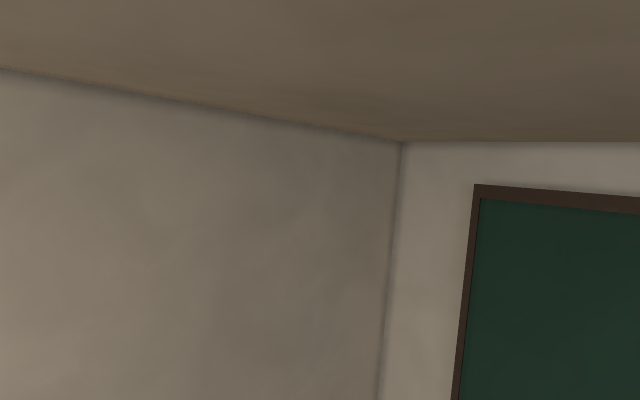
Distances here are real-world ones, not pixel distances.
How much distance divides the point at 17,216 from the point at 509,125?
126.3 centimetres

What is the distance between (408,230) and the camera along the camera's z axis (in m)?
1.901

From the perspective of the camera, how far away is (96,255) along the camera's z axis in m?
1.164

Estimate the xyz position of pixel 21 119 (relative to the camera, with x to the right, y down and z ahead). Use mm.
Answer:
(-702, -189, 1027)

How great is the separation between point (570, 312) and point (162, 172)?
1.320 meters

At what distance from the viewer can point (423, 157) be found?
72.93 inches

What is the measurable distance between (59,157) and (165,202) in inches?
11.57

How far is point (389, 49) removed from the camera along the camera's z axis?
58.8 centimetres

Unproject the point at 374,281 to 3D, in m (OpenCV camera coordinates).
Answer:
(0.239, 0.357, 1.911)

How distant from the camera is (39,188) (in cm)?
106.4

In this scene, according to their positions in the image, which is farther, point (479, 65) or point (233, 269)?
point (233, 269)

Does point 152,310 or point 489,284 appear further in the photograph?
point 489,284

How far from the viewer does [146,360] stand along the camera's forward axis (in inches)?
50.50

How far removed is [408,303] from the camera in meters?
1.890

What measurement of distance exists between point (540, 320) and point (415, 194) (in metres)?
0.685

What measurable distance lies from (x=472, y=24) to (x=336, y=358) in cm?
158.2

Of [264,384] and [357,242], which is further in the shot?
[357,242]

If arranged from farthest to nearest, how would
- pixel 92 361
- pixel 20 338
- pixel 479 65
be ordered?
pixel 92 361 → pixel 20 338 → pixel 479 65

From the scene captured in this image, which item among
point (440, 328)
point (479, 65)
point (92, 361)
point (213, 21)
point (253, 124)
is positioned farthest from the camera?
point (440, 328)

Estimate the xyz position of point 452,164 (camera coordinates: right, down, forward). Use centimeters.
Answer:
(53.0, -14.2, 174.6)

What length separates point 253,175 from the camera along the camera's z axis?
145.5 centimetres

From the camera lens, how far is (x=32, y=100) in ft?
3.402

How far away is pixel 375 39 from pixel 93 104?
86.8 cm
